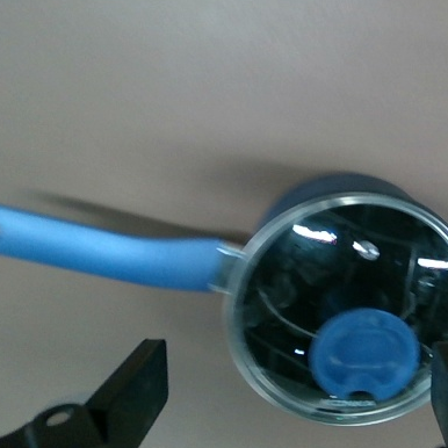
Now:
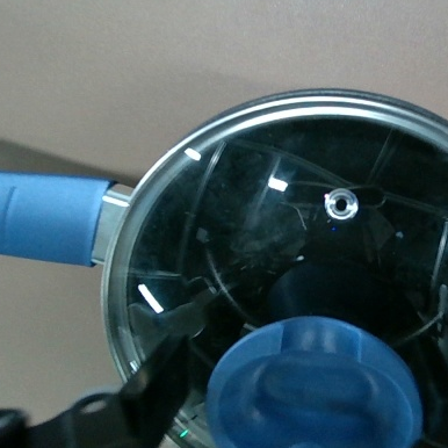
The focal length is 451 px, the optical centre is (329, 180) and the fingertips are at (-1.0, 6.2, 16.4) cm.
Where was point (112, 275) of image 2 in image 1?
[237, 299]
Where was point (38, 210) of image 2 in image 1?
[186, 261]
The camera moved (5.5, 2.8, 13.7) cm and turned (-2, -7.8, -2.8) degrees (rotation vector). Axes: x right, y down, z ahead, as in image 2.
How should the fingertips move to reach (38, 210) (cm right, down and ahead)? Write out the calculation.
Same point in image 1: (186, 261)
Lens distortion: small
Corrected for the turn = (186, 261) rotated by (2, 7.8, 2.8) degrees = (248, 237)
Parallax in x = 248 - 38 = 210 px
Pixels from centre = 248 - 329 = -81 px
Depth = (focal length * move right - pixels from centre * move ahead) / parallax = (451 * 5.5 - (-81) * 13.7) / 210 = (2480.5 - (-1109.7)) / 210 = 3590.2 / 210 = 17.1 cm
Right of the camera ~ -11.2 cm
Down from the camera ~ 1.2 cm
Offset = (right, down, depth) - fingertips = (-11.2, 1.2, 17.1) - (-1.0, 6.2, 16.4) = (-10.2, -5.0, 0.7) cm
Between the fingers? no
